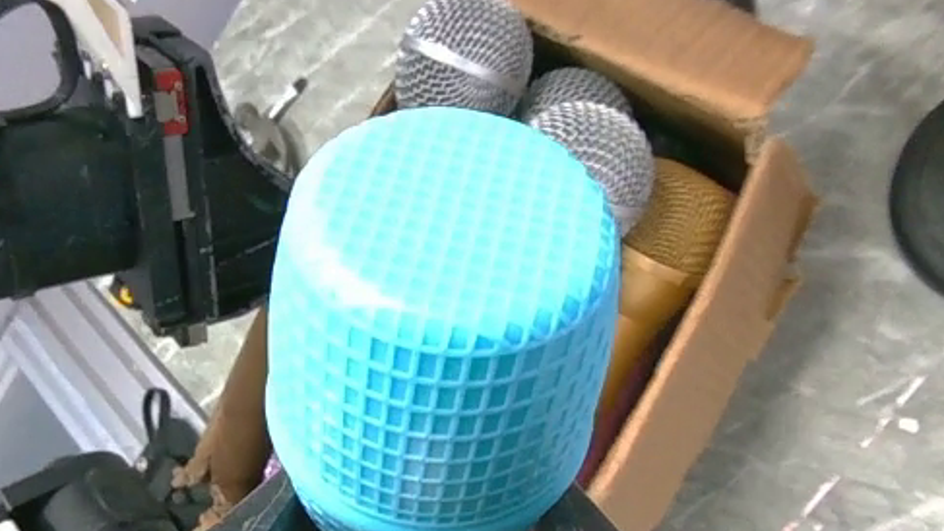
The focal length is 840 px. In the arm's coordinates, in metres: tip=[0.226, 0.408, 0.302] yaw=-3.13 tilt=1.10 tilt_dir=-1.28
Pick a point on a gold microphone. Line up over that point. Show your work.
Gold microphone: at (669, 247)
Where the gripper would land: (745, 502)
Offset right in the image ≈ 0.002 m
Offset up in the image ≈ 0.091 m
Image right, in the arm's axes = (cos(yaw), sin(yaw)) = (cos(-3.13), sin(-3.13)) = (-1.000, -0.012)
Image up, in the arm's axes = (-sin(yaw), cos(yaw)) = (0.012, -1.000)
Move = offset right * image right + offset up * image up = 0.002 * (-1.000, -0.012) + 0.091 * (0.012, -1.000) = (-0.001, -0.091) m
New position = tip + move = (0.226, 0.408) + (-0.001, -0.091) = (0.225, 0.317) m
Length of the move = sqrt((-0.001)^2 + (-0.091)^2) = 0.091 m
Lined up to begin with (within 0.02 m)? 0.091 >= 0.02, so no
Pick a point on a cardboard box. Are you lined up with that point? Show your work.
Cardboard box: at (702, 62)
Where the gripper would land: (745, 502)
Offset right in the image ≈ 0.019 m (measured parallel to the ground, though from here the point appears left of the landing spot)
Offset up in the image ≈ 0.156 m
Image right, in the arm's axes = (cos(yaw), sin(yaw)) = (cos(-3.13), sin(-3.13)) = (-1.000, -0.012)
Image up, in the arm's axes = (-sin(yaw), cos(yaw)) = (0.012, -1.000)
Move = offset right * image right + offset up * image up = 0.019 * (-1.000, -0.012) + 0.156 * (0.012, -1.000) = (-0.017, -0.156) m
New position = tip + move = (0.226, 0.408) + (-0.017, -0.156) = (0.209, 0.252) m
Length of the move = sqrt((-0.017)^2 + (-0.156)^2) = 0.157 m
Lined up (within 0.02 m)? 0.157 >= 0.02, so no
